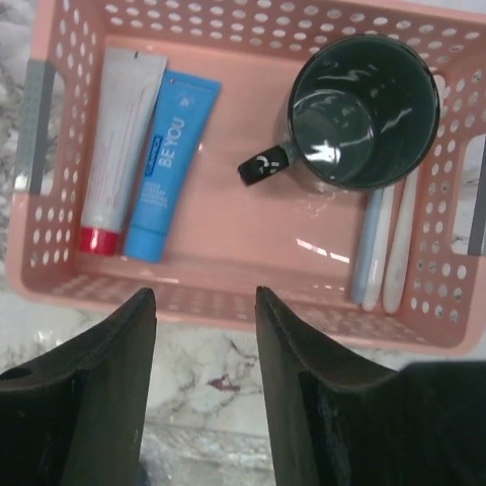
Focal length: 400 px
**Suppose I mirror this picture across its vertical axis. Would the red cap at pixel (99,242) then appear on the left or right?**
Right

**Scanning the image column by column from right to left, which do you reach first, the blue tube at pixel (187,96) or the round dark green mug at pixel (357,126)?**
The round dark green mug

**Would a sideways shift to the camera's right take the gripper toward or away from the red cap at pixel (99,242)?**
Away from

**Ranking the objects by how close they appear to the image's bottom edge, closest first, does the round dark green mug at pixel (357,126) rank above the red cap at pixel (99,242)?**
No

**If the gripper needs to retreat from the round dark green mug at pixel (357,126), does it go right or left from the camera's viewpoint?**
Left

